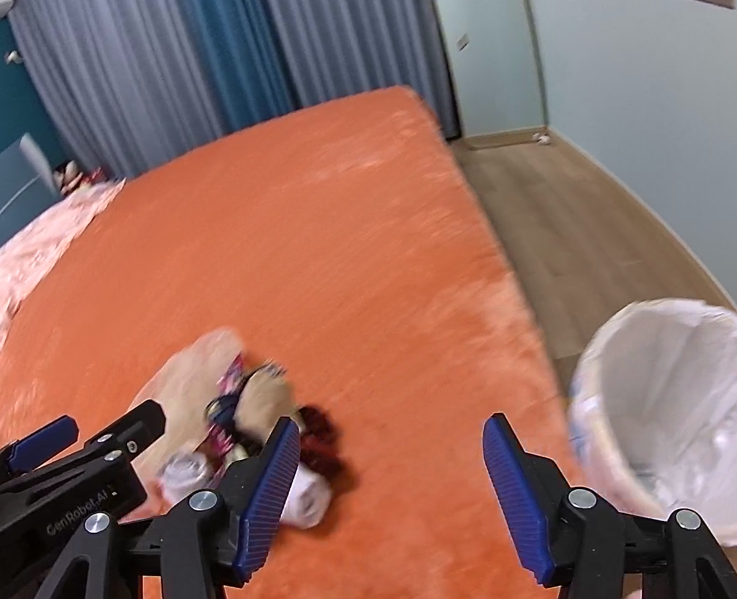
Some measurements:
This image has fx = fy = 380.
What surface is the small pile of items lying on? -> An orange bed cover
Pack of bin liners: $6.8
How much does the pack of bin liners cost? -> $6.8
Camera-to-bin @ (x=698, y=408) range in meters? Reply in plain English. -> The camera is separated from the bin @ (x=698, y=408) by 0.32 m.
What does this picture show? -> A gripper reaches over a bed with an orange cover, where a small pile of mixed items lies near a lined bin.
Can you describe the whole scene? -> A bed with a fuzzy orange cover fills much of the view, with a small pile of white, beige, dark red and patterned items on it. A bin with a whitish liner stands to the right, beside a strip of wooden floor and a pale wall. Grey and blue curtains hang at the back, and black gripper fingers with blue pads show at the bottom.
